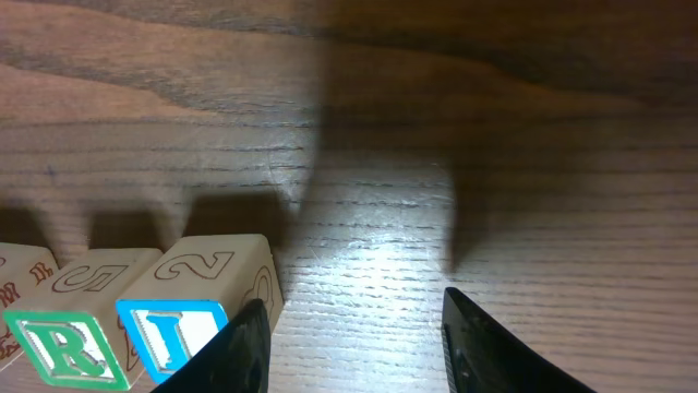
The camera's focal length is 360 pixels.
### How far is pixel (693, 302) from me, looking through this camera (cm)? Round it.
about 10 centimeters

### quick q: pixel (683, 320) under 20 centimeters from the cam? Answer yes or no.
yes

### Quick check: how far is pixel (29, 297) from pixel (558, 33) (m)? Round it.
about 0.15 meters

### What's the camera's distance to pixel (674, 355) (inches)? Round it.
about 4 inches

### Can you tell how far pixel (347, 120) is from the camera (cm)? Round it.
about 9 centimeters

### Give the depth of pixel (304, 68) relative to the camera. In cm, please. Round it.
about 9 centimeters

